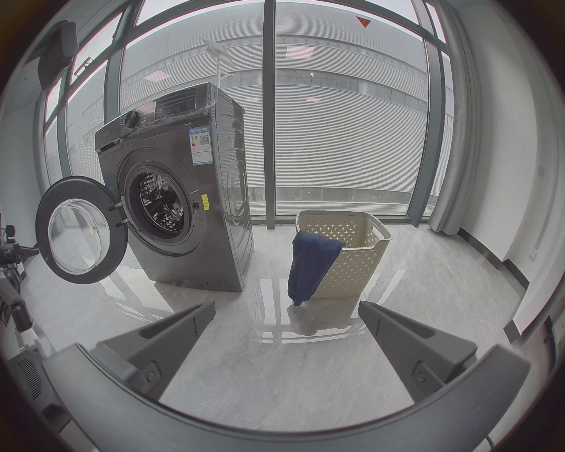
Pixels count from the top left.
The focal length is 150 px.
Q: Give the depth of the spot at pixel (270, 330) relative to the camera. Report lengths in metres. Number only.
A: 0.546
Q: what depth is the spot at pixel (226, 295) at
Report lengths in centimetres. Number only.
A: 69.2
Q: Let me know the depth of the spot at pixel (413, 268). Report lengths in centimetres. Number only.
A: 80.1
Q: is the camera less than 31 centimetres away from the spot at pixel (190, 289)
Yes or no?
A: no
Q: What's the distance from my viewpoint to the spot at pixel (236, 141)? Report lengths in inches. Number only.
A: 22.6
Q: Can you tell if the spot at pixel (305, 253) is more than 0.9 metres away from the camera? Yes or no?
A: no
